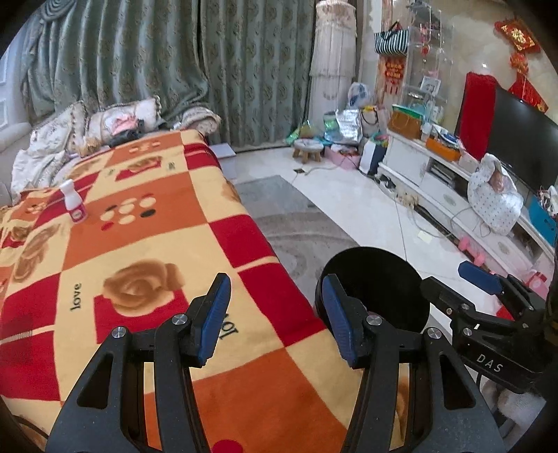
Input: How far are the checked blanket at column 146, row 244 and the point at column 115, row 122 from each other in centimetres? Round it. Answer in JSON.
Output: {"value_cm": 134}
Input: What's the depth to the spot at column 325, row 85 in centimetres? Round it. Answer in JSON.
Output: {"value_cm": 186}
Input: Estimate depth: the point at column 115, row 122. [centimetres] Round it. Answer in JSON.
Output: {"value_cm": 103}
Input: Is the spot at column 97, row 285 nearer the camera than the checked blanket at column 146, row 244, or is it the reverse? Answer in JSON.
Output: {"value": "spot at column 97, row 285"}
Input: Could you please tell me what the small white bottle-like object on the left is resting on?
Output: The patterned cloth
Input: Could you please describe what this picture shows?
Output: A black gripper reaches into a cluttered room with a large surface covered in a red, orange and cream patterned cloth, a round black container beside it, grey-green curtains at the back and a white desk with a screen on the right.
